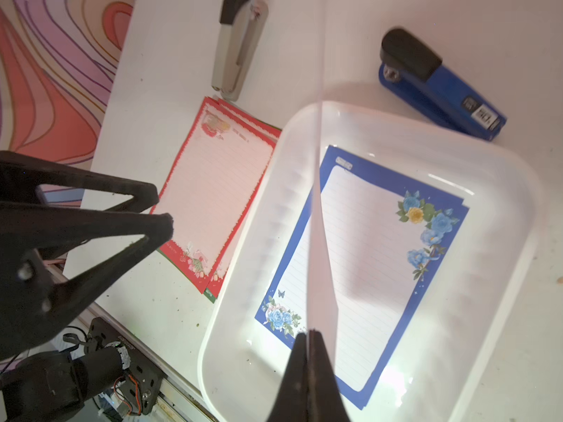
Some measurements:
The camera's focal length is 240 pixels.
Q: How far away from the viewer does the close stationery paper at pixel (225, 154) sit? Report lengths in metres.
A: about 0.388 metres
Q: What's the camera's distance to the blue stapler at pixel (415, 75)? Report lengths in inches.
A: about 9.7 inches
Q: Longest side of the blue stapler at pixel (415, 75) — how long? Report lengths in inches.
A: about 5.7 inches
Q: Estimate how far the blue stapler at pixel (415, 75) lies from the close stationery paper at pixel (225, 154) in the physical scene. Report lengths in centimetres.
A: about 29.2 centimetres
